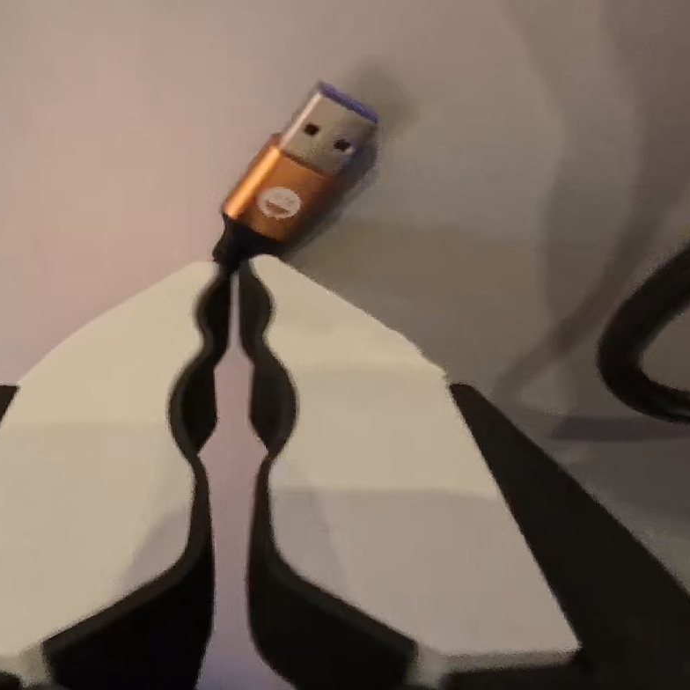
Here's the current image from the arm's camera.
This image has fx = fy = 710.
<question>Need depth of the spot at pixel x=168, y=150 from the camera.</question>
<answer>Approx. 136 millimetres</answer>
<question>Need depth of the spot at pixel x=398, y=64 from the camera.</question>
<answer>Approx. 121 millimetres</answer>
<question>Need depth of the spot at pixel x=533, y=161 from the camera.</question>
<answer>Approx. 126 millimetres</answer>
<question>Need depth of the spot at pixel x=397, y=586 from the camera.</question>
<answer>Approx. 71 millimetres</answer>
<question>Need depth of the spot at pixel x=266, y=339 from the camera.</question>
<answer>Approx. 101 millimetres</answer>
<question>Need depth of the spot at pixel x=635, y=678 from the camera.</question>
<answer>Approx. 67 millimetres</answer>
